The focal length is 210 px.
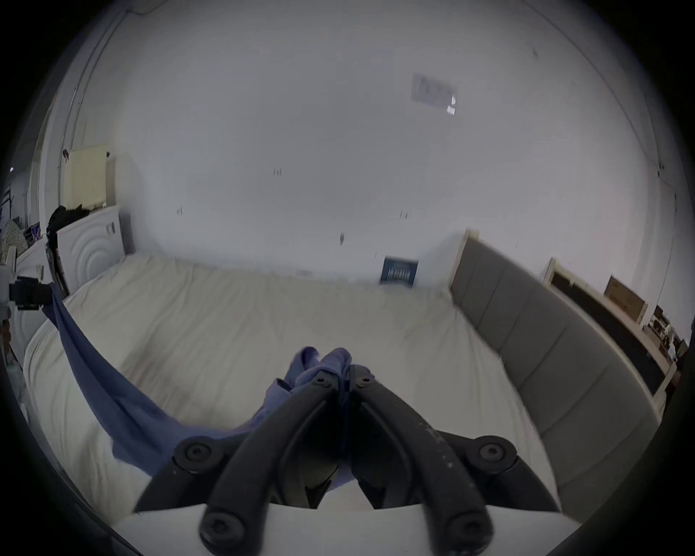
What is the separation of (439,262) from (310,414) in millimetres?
1069

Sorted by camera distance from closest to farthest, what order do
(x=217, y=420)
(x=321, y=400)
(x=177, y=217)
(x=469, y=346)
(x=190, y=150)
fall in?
1. (x=321, y=400)
2. (x=217, y=420)
3. (x=469, y=346)
4. (x=190, y=150)
5. (x=177, y=217)

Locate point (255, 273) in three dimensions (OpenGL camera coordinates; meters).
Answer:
(-0.433, 0.024, -0.908)

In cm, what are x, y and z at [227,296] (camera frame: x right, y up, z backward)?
(-45.6, -6.9, -69.7)

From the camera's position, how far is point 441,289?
0.975m

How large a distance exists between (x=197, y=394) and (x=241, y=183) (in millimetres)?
917

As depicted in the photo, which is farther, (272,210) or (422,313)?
(272,210)

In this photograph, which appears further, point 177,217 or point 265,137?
point 177,217

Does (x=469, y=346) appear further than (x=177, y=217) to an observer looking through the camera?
No

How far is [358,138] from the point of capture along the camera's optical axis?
770mm

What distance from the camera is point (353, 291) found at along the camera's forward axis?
880 mm

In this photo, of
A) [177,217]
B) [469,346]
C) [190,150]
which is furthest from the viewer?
[177,217]

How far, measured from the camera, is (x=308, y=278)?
93.0 centimetres

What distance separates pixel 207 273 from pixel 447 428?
106.7cm

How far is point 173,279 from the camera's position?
2.353 feet

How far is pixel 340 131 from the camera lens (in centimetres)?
75.7

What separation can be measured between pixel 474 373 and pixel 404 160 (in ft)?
2.866

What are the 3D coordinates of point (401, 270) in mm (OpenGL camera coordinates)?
(275, 41, -1030)

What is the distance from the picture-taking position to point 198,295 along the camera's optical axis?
662mm

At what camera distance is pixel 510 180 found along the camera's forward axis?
79.0 cm

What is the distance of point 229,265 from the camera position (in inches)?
39.92

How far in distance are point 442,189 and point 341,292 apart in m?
0.678

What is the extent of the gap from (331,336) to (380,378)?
0.198 m
